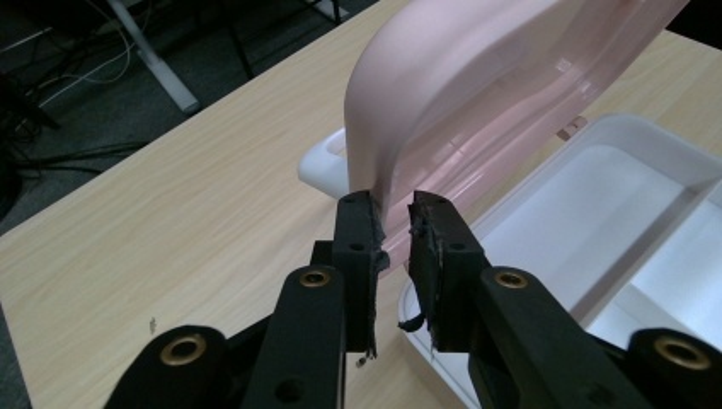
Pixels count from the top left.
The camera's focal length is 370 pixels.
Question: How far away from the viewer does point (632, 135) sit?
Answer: 25.6 cm

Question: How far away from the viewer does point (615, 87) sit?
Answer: 43.9 cm

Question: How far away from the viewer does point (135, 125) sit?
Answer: 144.5 cm

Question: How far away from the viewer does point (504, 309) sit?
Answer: 6.4 cm

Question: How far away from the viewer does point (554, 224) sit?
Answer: 24.5 cm

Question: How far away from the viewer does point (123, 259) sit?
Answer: 38.4 cm

